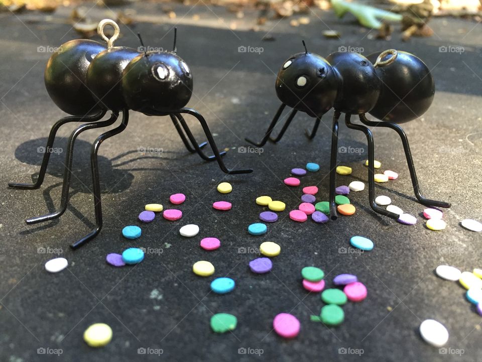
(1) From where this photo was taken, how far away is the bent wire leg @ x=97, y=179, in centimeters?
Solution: 18.5 centimeters
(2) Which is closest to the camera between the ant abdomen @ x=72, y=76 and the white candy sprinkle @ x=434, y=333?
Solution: the white candy sprinkle
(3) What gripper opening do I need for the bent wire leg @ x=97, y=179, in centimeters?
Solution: 0.2 centimeters
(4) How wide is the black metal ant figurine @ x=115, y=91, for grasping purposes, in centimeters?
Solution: 6.0 centimeters
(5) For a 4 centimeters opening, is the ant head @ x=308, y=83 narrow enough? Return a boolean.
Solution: true
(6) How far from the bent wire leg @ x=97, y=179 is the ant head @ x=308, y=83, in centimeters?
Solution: 6.6 centimeters
